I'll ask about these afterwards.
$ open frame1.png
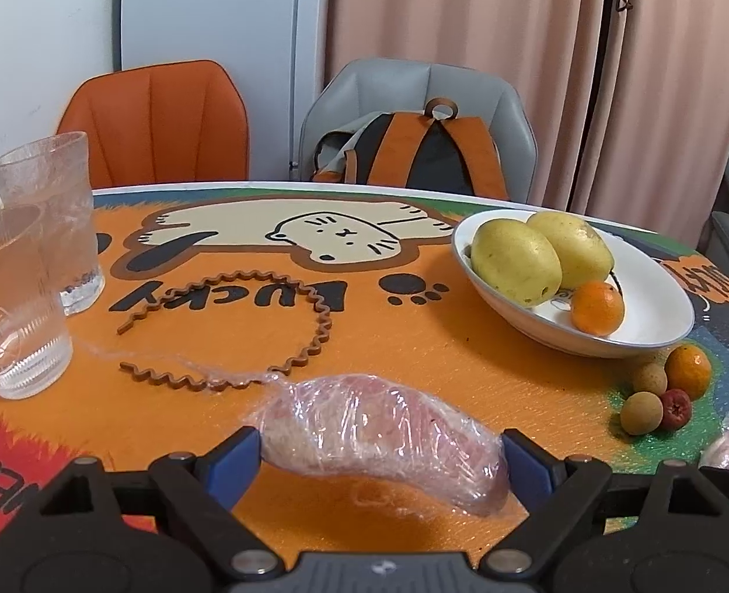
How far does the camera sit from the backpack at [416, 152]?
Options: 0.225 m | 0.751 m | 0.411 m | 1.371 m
0.751 m
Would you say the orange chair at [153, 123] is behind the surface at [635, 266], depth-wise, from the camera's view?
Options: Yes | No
Yes
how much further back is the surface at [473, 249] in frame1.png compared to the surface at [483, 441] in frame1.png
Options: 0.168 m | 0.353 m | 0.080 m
0.168 m
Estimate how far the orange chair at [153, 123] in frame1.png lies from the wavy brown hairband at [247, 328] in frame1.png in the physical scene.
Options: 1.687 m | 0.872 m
0.872 m
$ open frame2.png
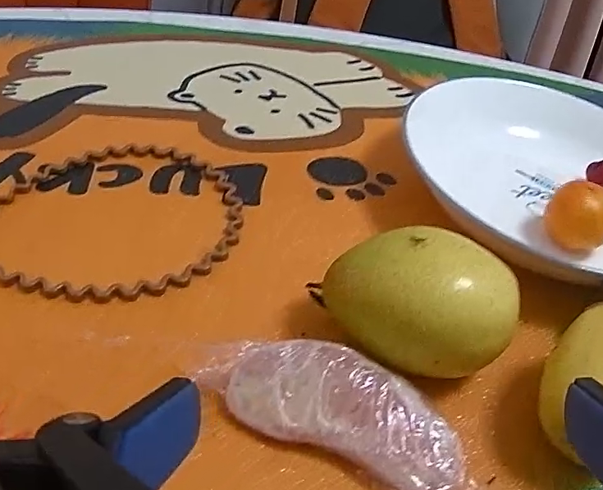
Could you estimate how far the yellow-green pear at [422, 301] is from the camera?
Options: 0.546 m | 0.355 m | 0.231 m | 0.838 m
0.231 m
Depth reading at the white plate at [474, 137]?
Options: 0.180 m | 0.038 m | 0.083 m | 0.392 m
0.392 m
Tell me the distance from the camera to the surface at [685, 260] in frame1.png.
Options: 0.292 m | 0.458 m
0.458 m
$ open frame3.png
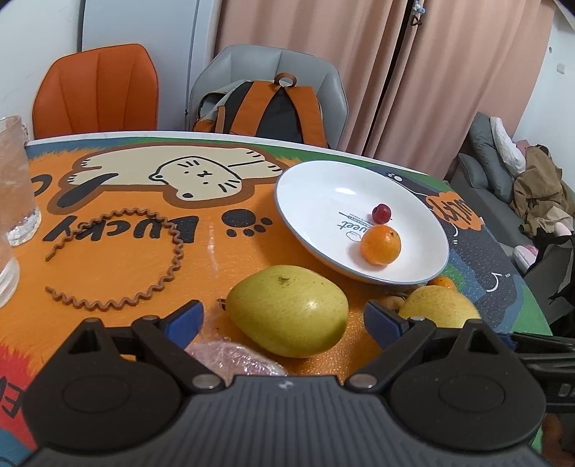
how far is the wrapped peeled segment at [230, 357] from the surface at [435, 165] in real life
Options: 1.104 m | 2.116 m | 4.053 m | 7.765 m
2.116 m
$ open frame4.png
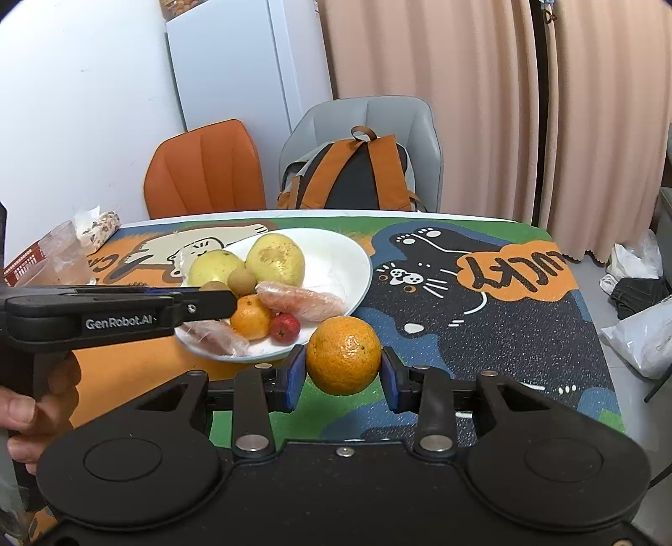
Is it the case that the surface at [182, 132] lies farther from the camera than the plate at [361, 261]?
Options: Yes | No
Yes
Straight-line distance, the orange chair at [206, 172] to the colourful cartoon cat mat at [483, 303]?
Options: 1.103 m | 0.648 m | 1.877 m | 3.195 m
1.103 m
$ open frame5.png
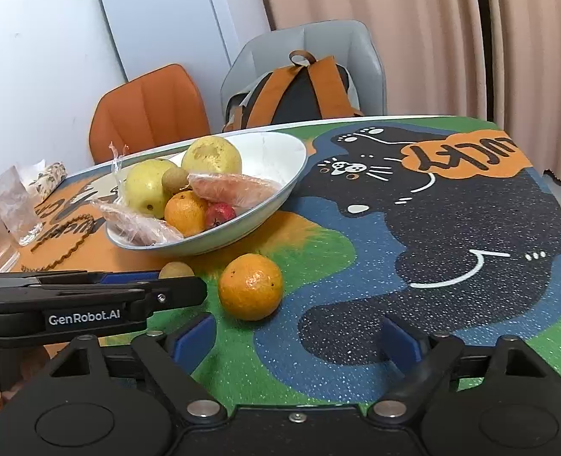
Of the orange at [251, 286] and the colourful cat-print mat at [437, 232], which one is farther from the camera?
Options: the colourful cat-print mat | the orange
the colourful cat-print mat
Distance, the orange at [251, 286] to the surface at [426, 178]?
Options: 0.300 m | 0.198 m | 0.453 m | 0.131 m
0.198 m
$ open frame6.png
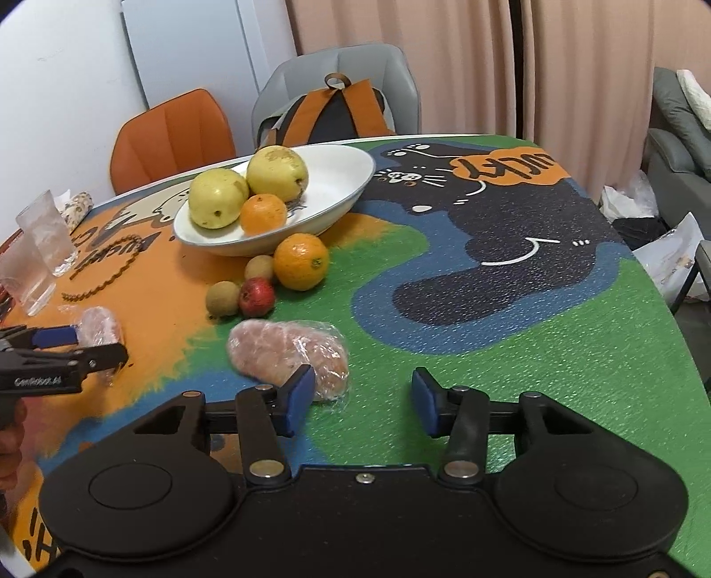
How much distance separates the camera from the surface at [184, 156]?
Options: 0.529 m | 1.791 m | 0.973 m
0.973 m
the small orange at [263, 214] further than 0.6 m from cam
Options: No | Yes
No
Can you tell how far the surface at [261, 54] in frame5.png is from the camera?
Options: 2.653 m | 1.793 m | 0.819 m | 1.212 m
0.819 m
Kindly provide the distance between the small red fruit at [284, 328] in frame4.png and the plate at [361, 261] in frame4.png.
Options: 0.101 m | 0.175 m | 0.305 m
0.101 m
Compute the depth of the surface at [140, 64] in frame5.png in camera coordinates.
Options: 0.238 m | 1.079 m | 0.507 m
1.079 m
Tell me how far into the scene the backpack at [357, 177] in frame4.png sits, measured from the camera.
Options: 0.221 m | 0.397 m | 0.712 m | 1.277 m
0.712 m
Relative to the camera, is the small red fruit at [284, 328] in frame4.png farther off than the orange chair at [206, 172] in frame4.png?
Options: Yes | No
No
